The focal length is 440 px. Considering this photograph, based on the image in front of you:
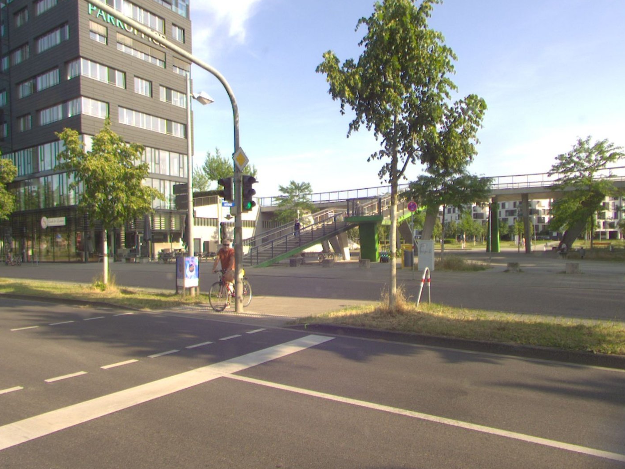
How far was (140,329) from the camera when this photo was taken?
8195 mm

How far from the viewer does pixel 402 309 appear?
340 inches

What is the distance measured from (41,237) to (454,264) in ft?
128

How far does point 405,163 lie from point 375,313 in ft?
9.66

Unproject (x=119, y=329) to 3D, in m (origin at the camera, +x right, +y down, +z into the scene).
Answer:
(-3.70, 1.75, 8.24)

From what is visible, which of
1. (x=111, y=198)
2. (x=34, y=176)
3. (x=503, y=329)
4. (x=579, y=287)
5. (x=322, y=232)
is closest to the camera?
(x=503, y=329)

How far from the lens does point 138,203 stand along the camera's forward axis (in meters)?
13.3

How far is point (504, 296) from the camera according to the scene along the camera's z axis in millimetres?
13561

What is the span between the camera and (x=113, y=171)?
45.1ft

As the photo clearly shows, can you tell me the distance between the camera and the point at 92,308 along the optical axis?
11133 millimetres

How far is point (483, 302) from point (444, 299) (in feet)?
3.66

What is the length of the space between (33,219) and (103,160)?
35532mm

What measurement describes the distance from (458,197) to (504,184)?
2055 centimetres

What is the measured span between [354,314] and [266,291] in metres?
7.13

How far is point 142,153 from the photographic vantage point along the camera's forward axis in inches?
580

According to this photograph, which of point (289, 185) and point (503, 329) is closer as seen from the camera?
point (503, 329)

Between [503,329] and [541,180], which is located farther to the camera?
[541,180]

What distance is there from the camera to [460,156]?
804cm

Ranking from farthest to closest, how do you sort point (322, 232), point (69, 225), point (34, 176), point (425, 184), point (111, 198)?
point (34, 176) → point (69, 225) → point (322, 232) → point (425, 184) → point (111, 198)

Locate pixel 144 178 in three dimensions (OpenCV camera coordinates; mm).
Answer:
(-5379, -1702, 13900)

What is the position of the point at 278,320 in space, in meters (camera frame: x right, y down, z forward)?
(-0.73, 1.78, 9.30)

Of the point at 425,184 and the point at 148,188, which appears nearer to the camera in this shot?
the point at 148,188

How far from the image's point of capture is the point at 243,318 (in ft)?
31.1
